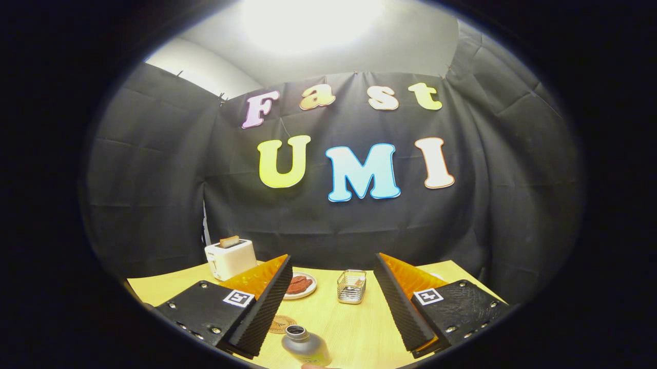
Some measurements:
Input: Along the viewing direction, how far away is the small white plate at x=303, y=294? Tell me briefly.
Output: About 39.6 cm from the camera.
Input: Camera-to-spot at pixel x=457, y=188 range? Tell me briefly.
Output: It's 63.1 cm away.
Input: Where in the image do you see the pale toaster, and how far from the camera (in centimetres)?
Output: x=230, y=258, 48.1 cm
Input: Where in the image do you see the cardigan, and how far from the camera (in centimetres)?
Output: I can't find the cardigan in this picture.
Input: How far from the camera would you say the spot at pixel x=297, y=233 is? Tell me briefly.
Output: About 77.8 cm from the camera.
